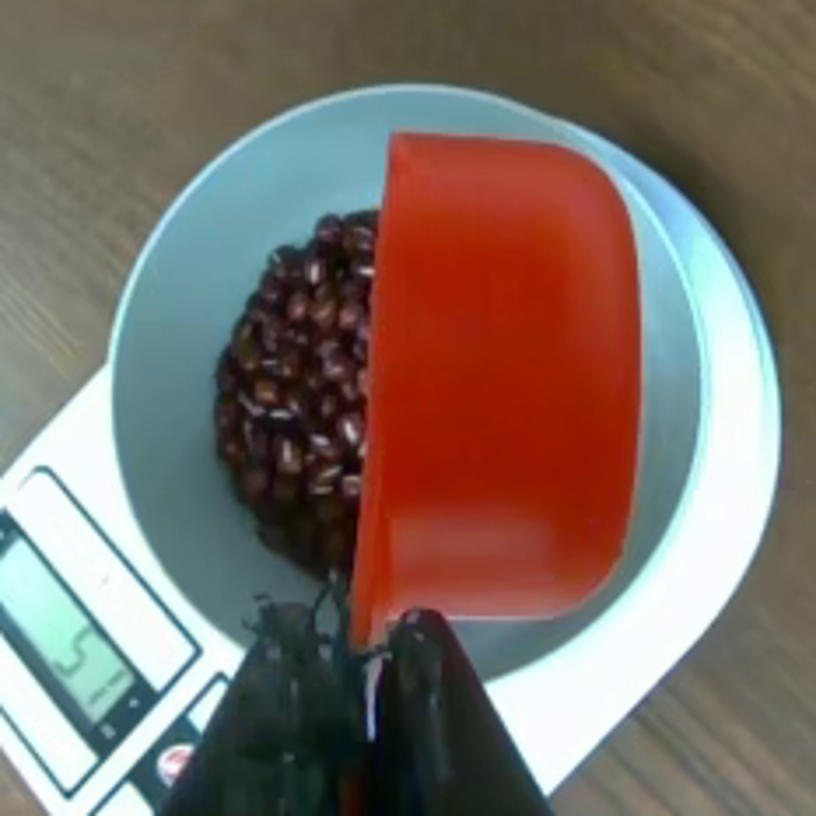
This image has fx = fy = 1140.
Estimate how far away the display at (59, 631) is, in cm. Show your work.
Actual span ~ 4.9 cm
Edges: (3, 559), (115, 703)
Span in the image = sqrt((115 - 3)**2 + (703 - 559)**2) = 182 px
Depth = focal length * actual span / span in the image = 1140 * 4.9 / 182 = 30.7 cm
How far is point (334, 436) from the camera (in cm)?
25.2
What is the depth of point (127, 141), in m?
0.347
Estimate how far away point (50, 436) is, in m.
0.305
